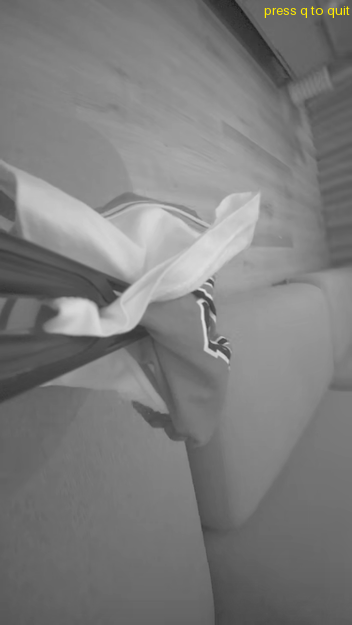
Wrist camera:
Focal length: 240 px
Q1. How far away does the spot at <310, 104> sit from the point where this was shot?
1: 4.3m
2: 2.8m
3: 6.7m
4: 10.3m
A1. 2: 2.8m

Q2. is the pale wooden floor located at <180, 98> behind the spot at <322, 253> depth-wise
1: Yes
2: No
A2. 2: No

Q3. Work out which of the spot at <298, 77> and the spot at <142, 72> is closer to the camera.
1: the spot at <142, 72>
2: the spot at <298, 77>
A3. 1: the spot at <142, 72>

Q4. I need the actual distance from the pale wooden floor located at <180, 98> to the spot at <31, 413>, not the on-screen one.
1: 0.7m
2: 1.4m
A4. 2: 1.4m

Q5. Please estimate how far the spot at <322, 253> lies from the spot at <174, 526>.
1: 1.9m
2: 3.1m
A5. 2: 3.1m

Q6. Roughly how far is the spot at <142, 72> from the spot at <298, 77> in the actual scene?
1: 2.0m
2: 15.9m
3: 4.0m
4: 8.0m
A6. 1: 2.0m

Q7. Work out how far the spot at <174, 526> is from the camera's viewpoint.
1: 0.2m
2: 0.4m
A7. 2: 0.4m

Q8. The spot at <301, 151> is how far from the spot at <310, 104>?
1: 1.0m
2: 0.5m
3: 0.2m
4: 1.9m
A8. 1: 1.0m

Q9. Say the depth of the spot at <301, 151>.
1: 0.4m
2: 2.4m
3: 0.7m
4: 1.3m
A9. 2: 2.4m

